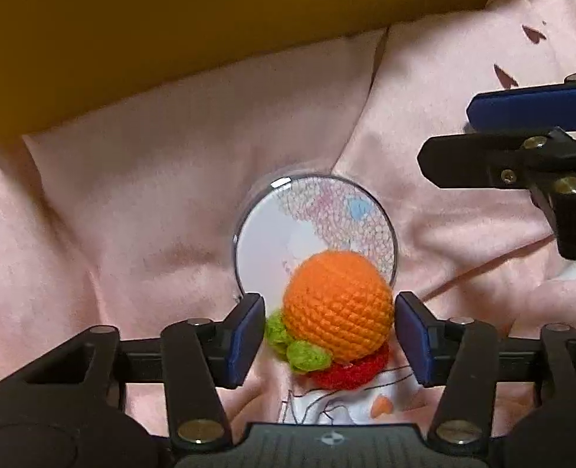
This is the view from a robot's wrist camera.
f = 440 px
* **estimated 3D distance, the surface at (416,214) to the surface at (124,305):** 12.9 cm
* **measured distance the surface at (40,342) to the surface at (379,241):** 14.5 cm
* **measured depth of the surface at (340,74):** 19.4 cm
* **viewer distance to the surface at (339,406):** 16.7 cm
